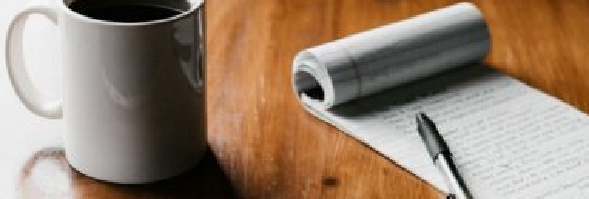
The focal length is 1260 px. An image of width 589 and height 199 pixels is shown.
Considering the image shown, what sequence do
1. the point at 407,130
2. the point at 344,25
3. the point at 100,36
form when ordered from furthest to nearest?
the point at 344,25, the point at 407,130, the point at 100,36

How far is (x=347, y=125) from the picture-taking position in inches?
34.0

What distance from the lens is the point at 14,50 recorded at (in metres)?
0.81

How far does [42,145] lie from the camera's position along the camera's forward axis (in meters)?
0.84

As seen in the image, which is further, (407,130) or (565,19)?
(565,19)

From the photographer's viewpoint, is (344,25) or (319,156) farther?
(344,25)

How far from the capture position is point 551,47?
100 cm

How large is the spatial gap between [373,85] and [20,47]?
0.25 meters

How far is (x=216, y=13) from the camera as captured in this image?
1.05m

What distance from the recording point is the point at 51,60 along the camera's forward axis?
94cm

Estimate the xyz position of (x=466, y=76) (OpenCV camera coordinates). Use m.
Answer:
(0.13, -0.02, 0.95)

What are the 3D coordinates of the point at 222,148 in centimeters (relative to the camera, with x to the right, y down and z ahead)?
(-5, 3, 84)

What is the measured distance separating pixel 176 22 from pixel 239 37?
279 mm

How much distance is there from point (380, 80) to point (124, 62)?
0.23m

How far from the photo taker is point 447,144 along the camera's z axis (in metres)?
0.84

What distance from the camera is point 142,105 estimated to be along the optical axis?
0.75 metres

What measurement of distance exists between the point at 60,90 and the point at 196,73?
13 centimetres

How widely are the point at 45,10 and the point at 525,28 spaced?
434 millimetres

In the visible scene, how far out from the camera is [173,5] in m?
0.78

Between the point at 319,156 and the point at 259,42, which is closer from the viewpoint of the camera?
the point at 319,156

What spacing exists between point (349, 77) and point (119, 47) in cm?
21

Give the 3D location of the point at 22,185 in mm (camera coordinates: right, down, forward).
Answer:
(-170, 54, 792)

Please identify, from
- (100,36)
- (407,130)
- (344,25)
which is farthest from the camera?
(344,25)
